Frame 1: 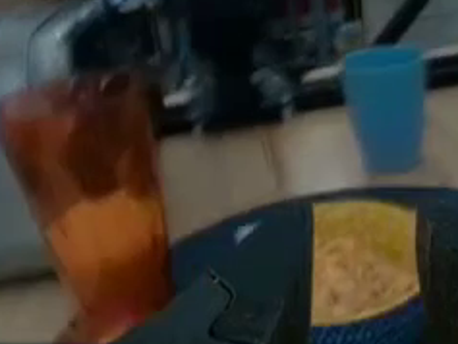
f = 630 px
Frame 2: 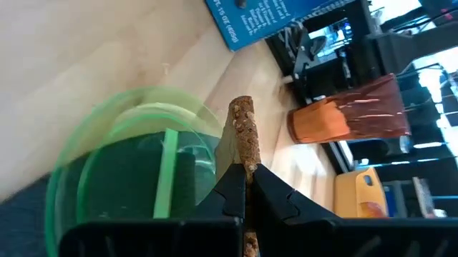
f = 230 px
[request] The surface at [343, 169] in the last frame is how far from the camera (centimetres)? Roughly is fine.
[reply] 56
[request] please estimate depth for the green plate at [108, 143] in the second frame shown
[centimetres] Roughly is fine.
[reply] 15
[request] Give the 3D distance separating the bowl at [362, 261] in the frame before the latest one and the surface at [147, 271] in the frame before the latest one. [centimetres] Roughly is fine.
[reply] 14
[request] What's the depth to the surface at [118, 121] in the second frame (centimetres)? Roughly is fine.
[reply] 16
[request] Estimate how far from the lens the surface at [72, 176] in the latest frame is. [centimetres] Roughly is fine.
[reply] 13
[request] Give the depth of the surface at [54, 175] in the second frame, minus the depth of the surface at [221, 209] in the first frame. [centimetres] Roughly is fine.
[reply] -45
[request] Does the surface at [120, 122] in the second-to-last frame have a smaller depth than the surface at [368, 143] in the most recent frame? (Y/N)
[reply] Y.
